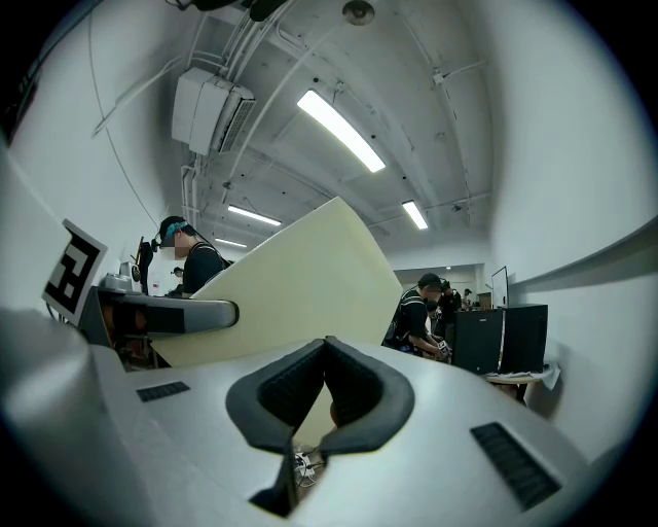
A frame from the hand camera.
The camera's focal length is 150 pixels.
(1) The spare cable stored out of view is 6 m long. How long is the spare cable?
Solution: The spare cable is 6 m long.
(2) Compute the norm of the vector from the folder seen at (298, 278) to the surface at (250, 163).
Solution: 3.36m
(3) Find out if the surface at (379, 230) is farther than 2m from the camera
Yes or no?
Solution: Yes
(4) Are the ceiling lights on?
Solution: Yes, they are lit
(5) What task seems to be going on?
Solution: Handling a large pale yellow sheet or folder
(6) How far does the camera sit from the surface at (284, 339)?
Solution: 0.15m
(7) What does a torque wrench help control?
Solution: It helps control how tightly a bolt or nut is turned.
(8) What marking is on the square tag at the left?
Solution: It has a blocky black-and-white pattern.
